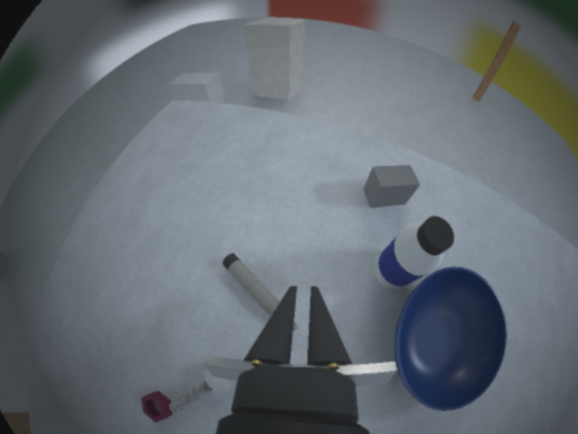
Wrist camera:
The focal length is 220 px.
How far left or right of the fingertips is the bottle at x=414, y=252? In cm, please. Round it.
Maybe 9 centimetres right.
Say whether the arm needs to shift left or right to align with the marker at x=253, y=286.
I'm going with left.
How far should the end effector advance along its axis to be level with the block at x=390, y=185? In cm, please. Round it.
About 13 centimetres, forward only.
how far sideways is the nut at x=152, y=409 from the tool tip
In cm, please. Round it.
Approximately 17 centimetres left.
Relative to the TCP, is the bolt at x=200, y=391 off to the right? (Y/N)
N
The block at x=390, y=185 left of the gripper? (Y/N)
N
